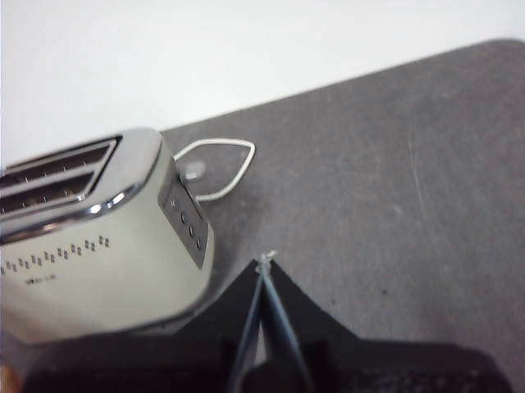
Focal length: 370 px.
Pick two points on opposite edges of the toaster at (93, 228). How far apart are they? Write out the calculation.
True size ≈ 20.8 cm
Edge pixels: (70, 148), (122, 329)
Size in pixels = sqrt((122 - 70)^2 + (329 - 148)^2) = 188 px
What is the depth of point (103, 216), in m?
0.311
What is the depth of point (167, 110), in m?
0.817
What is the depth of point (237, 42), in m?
0.726
